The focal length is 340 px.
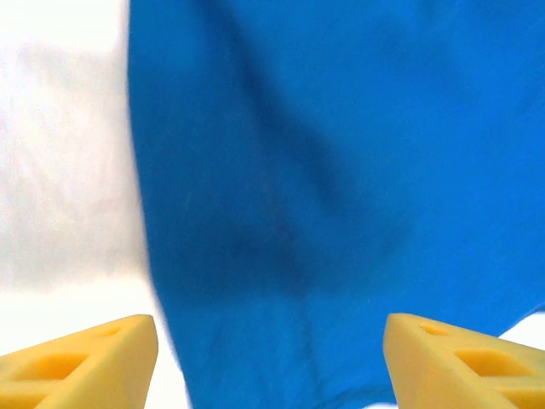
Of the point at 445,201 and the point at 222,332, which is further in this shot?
the point at 445,201

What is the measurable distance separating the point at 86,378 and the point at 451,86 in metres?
0.199

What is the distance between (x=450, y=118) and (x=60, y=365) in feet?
0.637

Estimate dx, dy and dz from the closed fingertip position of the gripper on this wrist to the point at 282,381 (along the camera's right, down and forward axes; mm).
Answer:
(6, 47, 63)

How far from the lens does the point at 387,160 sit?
0.549 feet

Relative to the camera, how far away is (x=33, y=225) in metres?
0.129

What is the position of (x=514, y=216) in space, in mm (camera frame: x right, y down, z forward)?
(142, 6, 190)

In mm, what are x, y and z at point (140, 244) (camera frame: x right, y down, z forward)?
(-53, 16, 139)

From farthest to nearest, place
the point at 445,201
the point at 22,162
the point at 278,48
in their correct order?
the point at 445,201 > the point at 278,48 > the point at 22,162

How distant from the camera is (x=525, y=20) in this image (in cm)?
18.5

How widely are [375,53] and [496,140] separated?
3.41 inches

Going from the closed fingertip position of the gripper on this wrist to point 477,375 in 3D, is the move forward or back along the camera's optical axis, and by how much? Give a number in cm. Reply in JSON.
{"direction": "back", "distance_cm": 3.2}

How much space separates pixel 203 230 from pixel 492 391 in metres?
0.113

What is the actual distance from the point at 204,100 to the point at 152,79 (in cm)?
2.3

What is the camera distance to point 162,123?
14.0 cm

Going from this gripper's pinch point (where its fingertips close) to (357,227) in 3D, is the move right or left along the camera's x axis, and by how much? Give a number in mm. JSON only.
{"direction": "right", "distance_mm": 43}

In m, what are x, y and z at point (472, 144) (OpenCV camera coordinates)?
(0.112, -0.033, 0.181)

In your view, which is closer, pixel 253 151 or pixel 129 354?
pixel 129 354

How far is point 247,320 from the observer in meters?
0.151

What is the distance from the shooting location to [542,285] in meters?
0.196

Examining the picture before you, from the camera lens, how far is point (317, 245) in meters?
0.159

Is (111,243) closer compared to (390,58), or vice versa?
(111,243)

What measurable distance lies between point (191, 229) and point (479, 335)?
108mm

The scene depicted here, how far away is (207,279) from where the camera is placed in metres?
0.146

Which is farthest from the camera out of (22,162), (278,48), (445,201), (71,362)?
(445,201)

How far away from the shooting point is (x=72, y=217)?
0.434ft

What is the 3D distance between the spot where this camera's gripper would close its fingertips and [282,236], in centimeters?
6.6
